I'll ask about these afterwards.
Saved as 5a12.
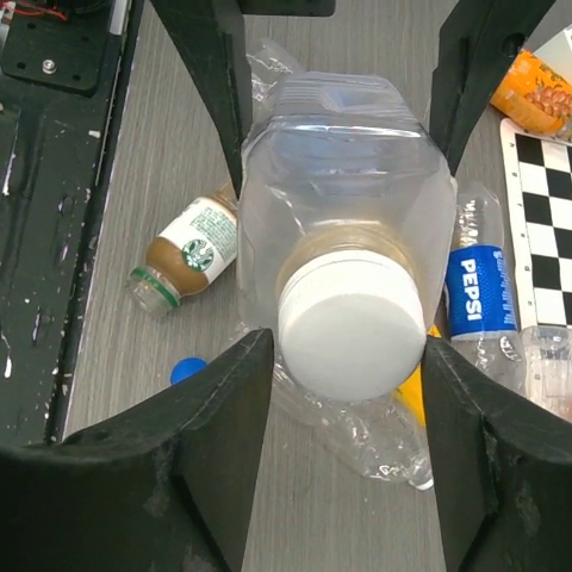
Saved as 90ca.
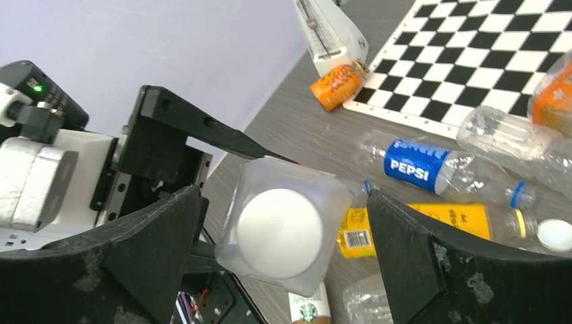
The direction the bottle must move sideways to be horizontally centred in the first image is right.
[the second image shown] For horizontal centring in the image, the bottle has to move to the left.
